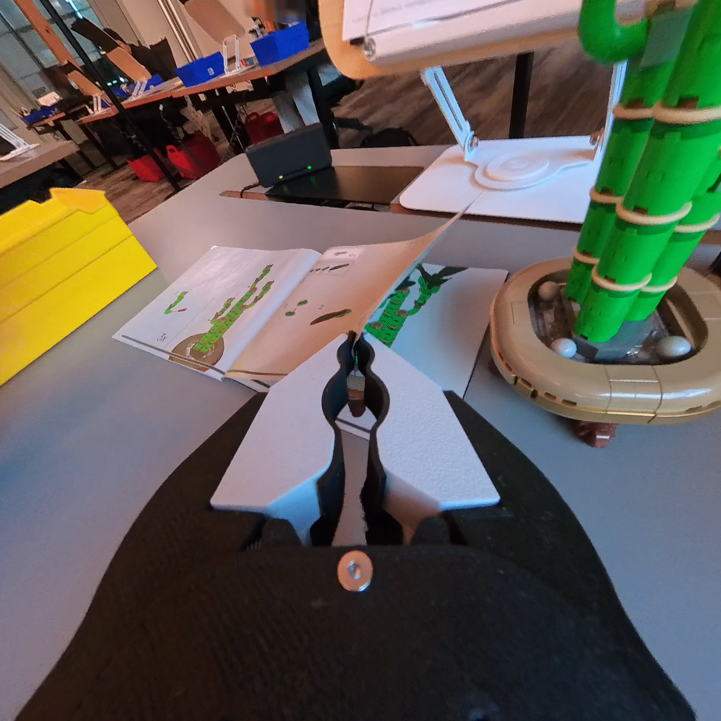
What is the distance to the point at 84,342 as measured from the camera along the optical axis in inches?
14.07

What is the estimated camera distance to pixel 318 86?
76.73 inches

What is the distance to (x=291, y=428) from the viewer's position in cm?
8.3

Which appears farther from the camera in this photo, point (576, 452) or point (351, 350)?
point (576, 452)

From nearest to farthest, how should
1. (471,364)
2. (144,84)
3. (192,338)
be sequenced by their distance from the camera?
1. (471,364)
2. (192,338)
3. (144,84)

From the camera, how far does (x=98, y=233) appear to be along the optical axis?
0.365 meters

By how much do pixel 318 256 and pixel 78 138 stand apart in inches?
260.65

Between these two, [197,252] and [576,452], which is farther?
[197,252]

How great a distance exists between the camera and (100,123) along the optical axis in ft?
12.110

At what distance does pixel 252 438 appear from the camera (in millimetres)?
80

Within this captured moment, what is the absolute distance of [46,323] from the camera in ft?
1.172

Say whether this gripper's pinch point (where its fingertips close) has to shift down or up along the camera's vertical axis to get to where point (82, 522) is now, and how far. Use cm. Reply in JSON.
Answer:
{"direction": "down", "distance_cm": 12.5}

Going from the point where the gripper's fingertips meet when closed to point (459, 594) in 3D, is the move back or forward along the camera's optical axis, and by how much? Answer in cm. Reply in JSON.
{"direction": "back", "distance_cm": 10.6}

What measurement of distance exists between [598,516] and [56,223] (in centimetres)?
53.2

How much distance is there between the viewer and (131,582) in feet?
0.171

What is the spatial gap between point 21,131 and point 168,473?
706.2 cm

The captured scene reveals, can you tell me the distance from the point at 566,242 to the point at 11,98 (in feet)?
25.372

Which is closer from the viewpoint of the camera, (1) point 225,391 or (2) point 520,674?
(2) point 520,674

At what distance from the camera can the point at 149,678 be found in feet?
0.130

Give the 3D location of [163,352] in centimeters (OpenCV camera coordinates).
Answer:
(-19.8, -0.8, 30.4)

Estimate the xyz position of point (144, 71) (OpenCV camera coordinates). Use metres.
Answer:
(-1.772, -2.373, 2.484)

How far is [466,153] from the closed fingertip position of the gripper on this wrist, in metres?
0.348

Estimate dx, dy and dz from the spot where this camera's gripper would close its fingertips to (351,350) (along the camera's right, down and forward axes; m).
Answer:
(-0.002, 0.009, -0.028)

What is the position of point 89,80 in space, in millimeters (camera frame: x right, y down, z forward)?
(-2794, -2887, 3120)

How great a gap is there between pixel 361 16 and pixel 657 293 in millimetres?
305

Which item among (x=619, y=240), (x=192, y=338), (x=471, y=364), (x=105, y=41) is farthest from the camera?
(x=105, y=41)

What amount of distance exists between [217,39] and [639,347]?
2858mm
